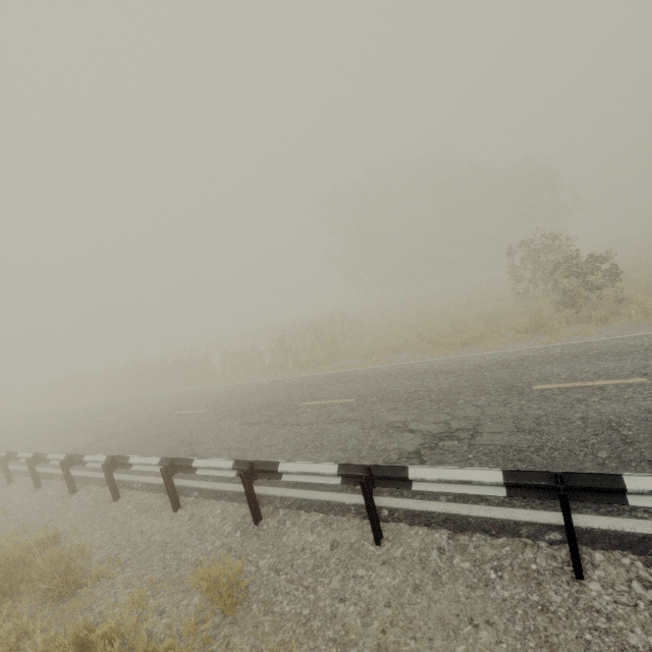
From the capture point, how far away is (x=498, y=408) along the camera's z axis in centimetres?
623

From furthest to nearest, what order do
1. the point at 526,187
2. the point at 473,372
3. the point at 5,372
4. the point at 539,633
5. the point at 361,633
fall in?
the point at 5,372 → the point at 526,187 → the point at 473,372 → the point at 361,633 → the point at 539,633

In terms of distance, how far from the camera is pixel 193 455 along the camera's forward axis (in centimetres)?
793

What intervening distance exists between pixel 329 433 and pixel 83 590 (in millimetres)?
4509

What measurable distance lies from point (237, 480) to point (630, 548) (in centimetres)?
564

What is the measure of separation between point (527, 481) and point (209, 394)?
43.5 feet

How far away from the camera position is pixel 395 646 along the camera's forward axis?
291 centimetres

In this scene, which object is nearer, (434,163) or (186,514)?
(186,514)

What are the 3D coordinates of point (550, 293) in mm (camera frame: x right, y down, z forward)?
(11725, -1675, 17016)

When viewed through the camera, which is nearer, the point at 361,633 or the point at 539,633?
the point at 539,633

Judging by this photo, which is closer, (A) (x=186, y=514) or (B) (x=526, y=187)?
(A) (x=186, y=514)

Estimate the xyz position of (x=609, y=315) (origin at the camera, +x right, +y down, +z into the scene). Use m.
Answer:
(9.39, -0.35, 10.79)

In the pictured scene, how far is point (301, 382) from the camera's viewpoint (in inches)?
488

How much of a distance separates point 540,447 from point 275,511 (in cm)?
414

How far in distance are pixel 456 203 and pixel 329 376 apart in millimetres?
30992

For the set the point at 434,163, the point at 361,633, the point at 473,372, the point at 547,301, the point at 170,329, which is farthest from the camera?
the point at 170,329

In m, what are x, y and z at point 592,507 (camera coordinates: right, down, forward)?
(2.95, 2.01, 3.61)

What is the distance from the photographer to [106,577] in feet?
15.4

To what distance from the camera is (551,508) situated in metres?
3.74
